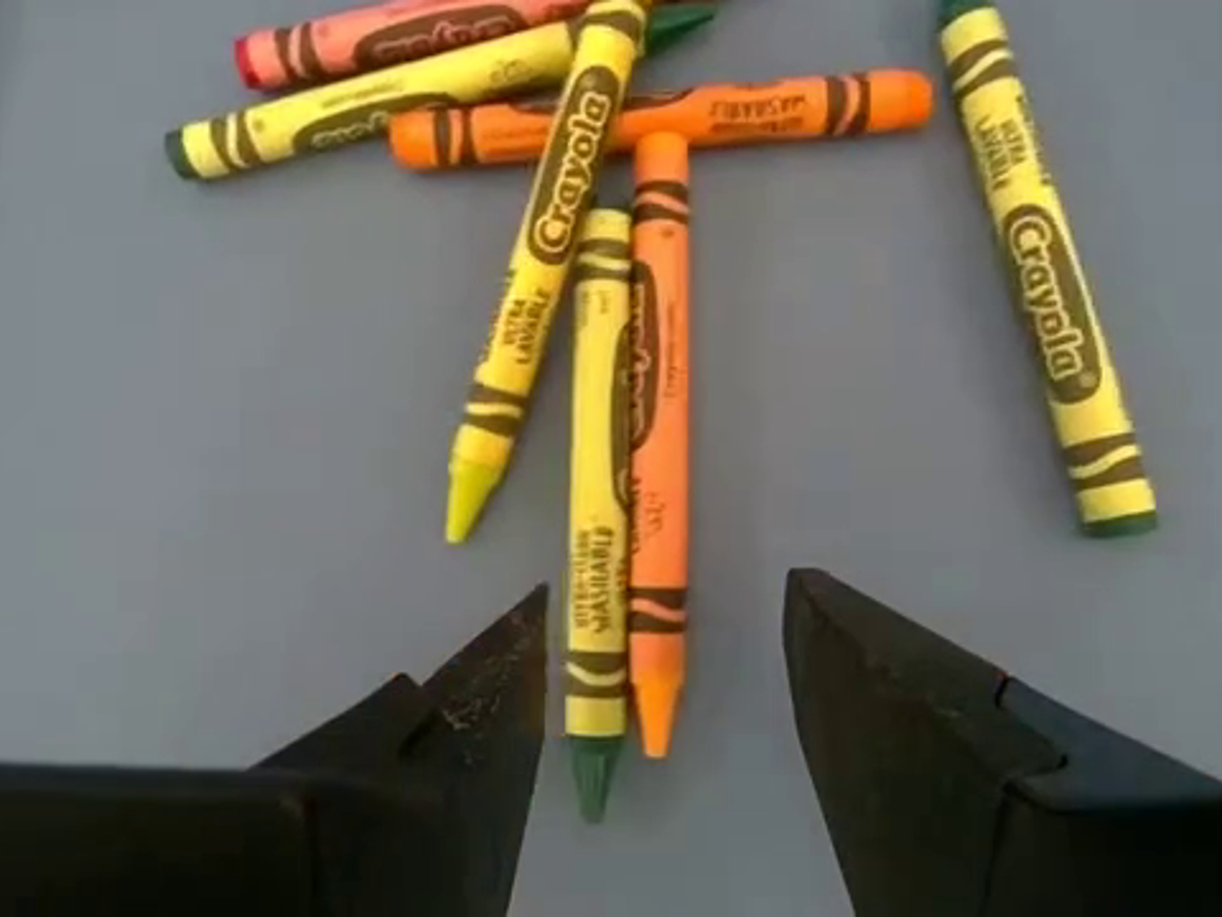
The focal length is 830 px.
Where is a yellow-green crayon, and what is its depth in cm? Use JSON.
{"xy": [602, 485], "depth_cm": 11.9}
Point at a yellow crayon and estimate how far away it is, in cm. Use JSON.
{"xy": [1027, 205], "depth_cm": 11.7}
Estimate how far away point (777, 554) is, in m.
0.121
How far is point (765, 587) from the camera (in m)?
0.121
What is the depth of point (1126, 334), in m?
0.119
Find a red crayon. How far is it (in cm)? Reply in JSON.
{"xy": [314, 64], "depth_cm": 13.6}
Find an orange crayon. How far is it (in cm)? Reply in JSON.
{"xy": [658, 411], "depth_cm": 12.0}
